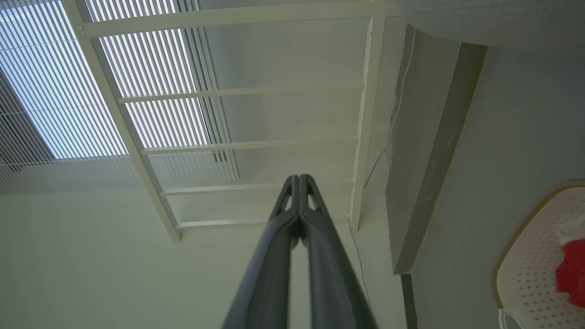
Depth comparison of pixel <96, 286> and pixel <262, 108>: the farther is pixel <96, 286>.
Depth comparison of pixel <544, 160> and pixel <486, 225>: the farther is pixel <486, 225>.
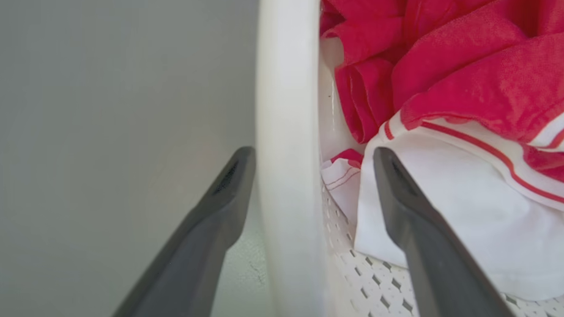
Depth comparison of pixel <482, 33> and pixel <358, 65>: the farther is pixel <358, 65>.
